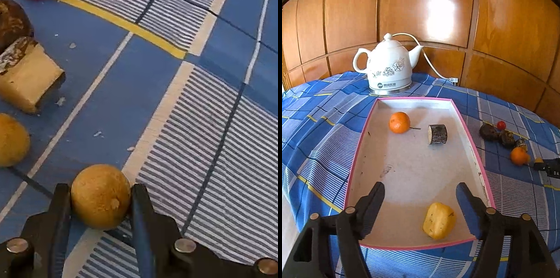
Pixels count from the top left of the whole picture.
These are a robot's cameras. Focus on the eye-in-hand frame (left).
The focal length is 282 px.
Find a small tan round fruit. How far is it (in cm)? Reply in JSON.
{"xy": [101, 196], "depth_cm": 10.8}
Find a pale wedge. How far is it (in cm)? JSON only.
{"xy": [24, 74], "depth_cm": 12.1}
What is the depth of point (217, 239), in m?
0.121
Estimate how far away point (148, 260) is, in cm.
7.6
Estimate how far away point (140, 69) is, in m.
0.158
